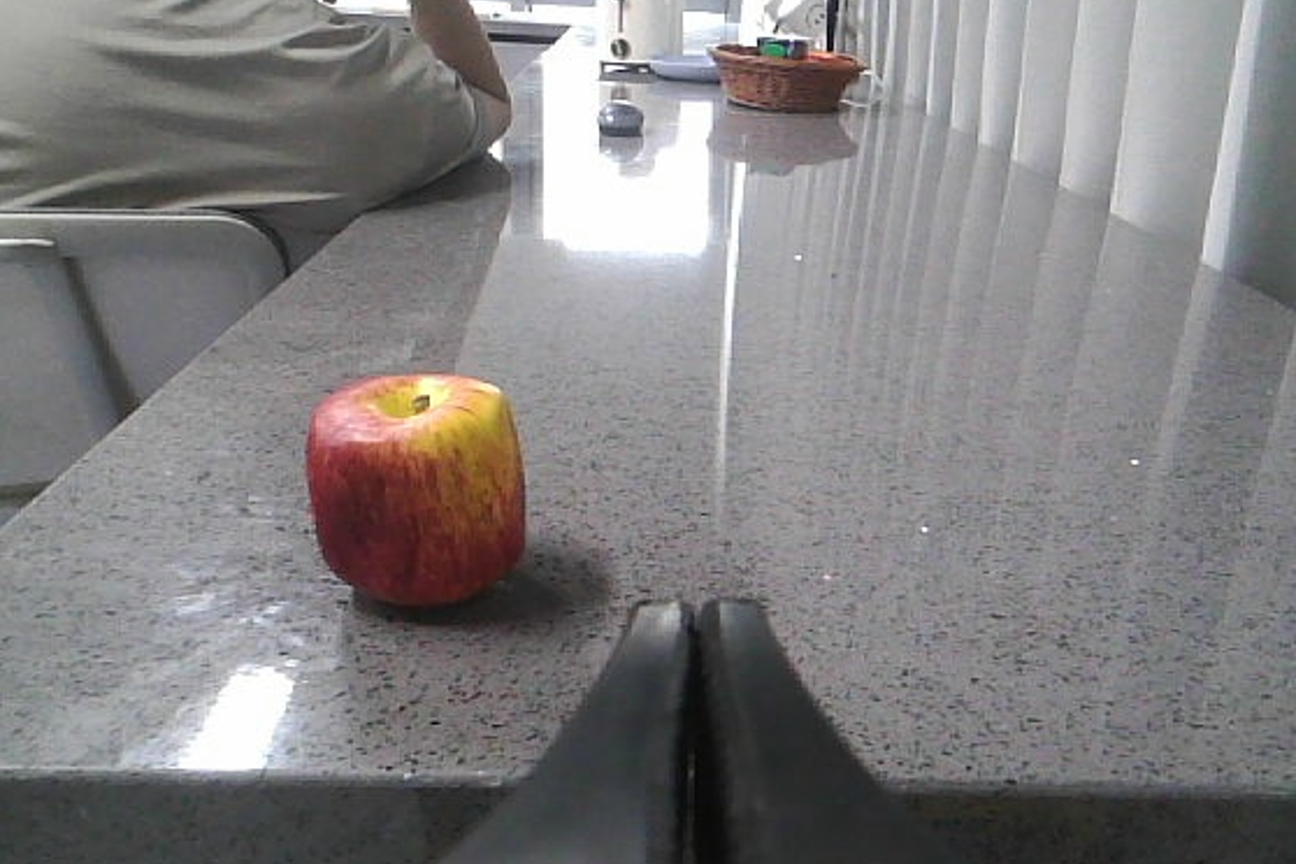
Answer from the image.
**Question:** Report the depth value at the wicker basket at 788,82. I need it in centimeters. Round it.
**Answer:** 173cm

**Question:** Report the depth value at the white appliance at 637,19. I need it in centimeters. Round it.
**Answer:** 219cm

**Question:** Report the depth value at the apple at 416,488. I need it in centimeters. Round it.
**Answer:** 34cm

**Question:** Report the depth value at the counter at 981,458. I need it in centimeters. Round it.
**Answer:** 51cm

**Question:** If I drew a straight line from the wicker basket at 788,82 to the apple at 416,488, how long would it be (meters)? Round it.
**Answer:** 1.49m

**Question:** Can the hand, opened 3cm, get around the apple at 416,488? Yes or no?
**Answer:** no

